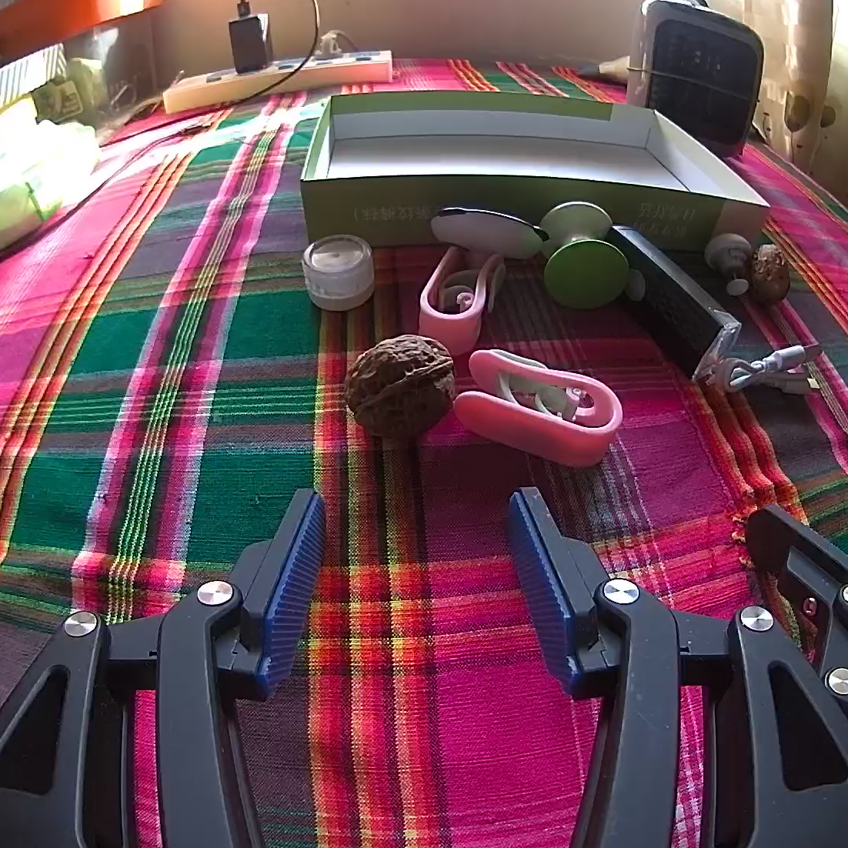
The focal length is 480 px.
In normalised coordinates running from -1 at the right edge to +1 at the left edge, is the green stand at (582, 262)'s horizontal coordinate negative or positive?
Negative.

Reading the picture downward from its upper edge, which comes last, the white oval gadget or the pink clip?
The pink clip.

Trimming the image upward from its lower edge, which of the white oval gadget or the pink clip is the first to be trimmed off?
The pink clip.

